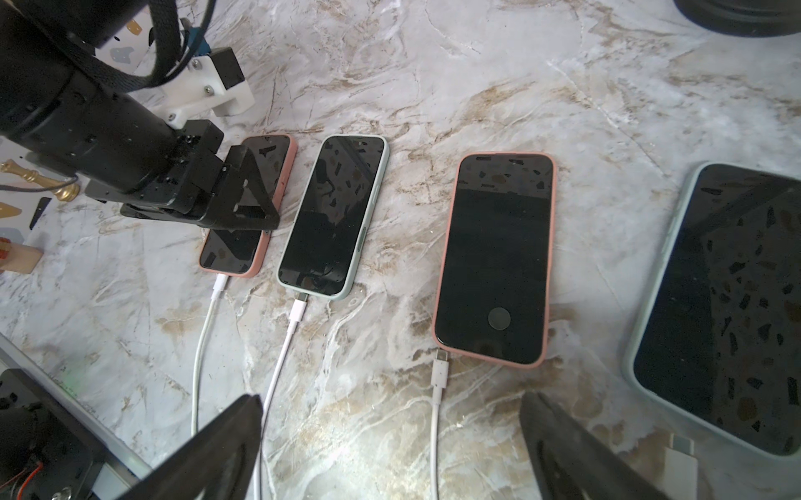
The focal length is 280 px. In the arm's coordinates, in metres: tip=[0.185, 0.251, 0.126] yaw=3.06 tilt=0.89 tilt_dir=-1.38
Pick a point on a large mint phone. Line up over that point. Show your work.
Large mint phone: at (713, 356)
Going straight down, the gripper lands at: (445, 389)
Offset right in the picture ≈ 0.147 m
Offset up in the picture ≈ 0.018 m
Picture right, in the arm's axes = (cos(yaw), sin(yaw)) = (cos(3.06), sin(3.06)) = (-0.997, 0.082)
Picture up, in the arm's axes = (-sin(yaw), cos(yaw)) = (-0.082, -0.997)
Move = offset right × picture right + offset up × picture up = 0.147 × (-0.997, 0.082) + 0.018 × (-0.082, -0.997) = (-0.148, -0.006) m
New position = tip + move = (0.185, 0.251) + (-0.148, -0.006) = (0.037, 0.245) m
Length of the move = √((-0.148)² + (-0.006)²) = 0.148 m
Lined up to begin with (within 0.02 m)? 0.148 ≥ 0.02, so no
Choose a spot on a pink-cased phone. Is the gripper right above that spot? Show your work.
Pink-cased phone: at (465, 353)
Going straight down, the gripper lands at: (445, 389)
Offset right in the picture ≈ 0.015 m
Offset up in the picture ≈ 0.020 m
Picture right, in the arm's axes = (cos(yaw), sin(yaw)) = (cos(3.06), sin(3.06)) = (-0.997, 0.082)
Picture up, in the arm's axes = (-sin(yaw), cos(yaw)) = (-0.082, -0.997)
Move = offset right × picture right + offset up × picture up = 0.015 × (-0.997, 0.082) + 0.020 × (-0.082, -0.997) = (-0.017, -0.019) m
New position = tip + move = (0.185, 0.251) + (-0.017, -0.019) = (0.168, 0.232) m
Length of the move = √((-0.017)² + (-0.019)²) = 0.025 m
Lined up (within 0.02 m)? 0.025 ≥ 0.02, so no
